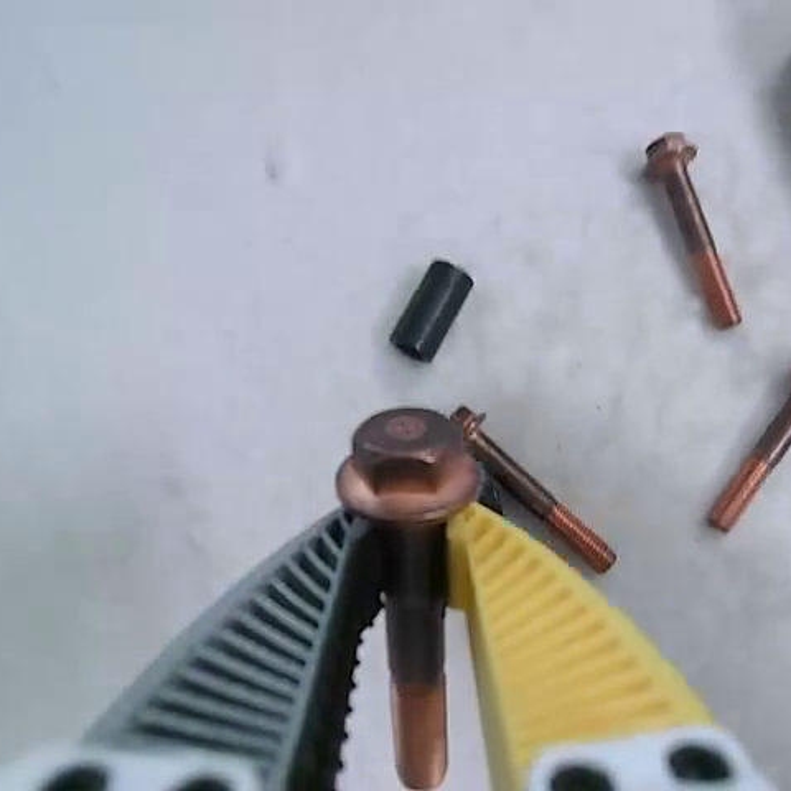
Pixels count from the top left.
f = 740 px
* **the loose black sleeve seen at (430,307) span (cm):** 3.8
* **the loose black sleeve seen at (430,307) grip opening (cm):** 1.8
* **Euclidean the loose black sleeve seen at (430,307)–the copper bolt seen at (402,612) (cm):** 16.6
